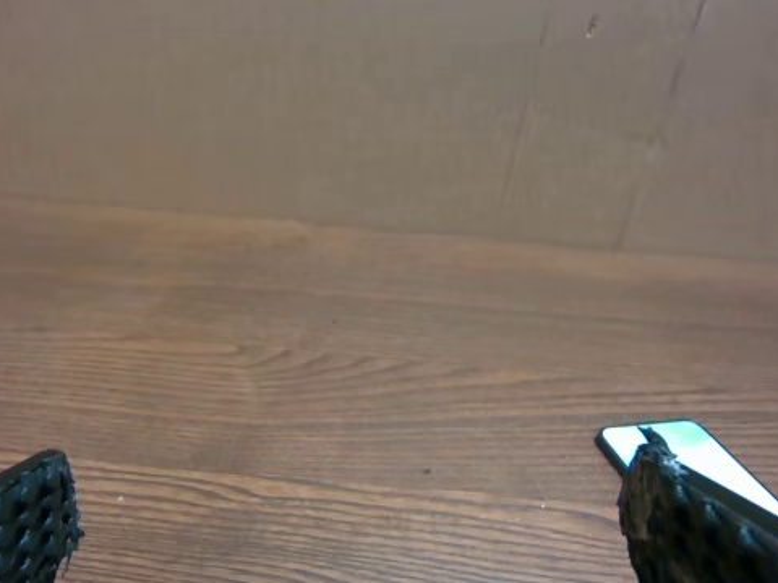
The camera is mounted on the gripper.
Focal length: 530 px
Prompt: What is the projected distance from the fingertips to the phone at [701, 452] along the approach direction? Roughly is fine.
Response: It's 18 cm.

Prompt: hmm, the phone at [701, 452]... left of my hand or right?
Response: Right for the phone at [701, 452].

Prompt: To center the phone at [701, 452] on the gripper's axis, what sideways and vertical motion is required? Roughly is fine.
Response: The gripper should go 23 cm right and 16 cm down.

